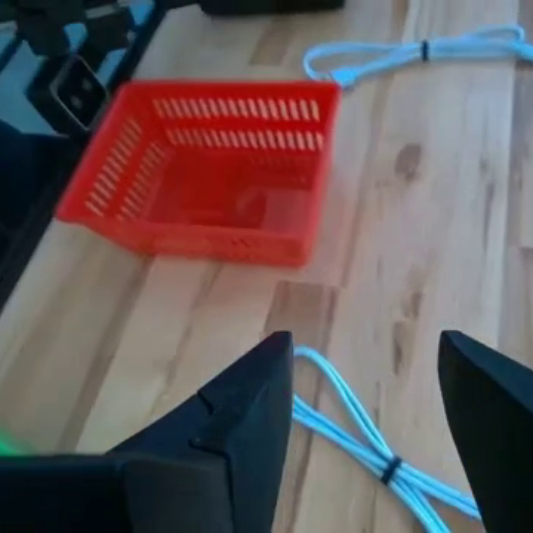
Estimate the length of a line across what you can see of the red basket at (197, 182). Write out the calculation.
True size ≈ 11.4 cm
Edge pixels: (189, 255), (204, 83)
Apparent size = √((204 − 189)² + (255 − 83)²) = 173 px
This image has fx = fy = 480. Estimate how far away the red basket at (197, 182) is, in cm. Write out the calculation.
Depth = focal length × true size / apparent size = 480 × 11.4 / 173 = 31.6 cm
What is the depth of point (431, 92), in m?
0.354
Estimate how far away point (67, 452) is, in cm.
26.9
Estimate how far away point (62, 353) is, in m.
0.298
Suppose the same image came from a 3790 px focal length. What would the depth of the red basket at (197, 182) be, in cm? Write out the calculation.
Depth = focal length × true size / apparent size = 3790 × 11.4 / 173 = 249.7 cm
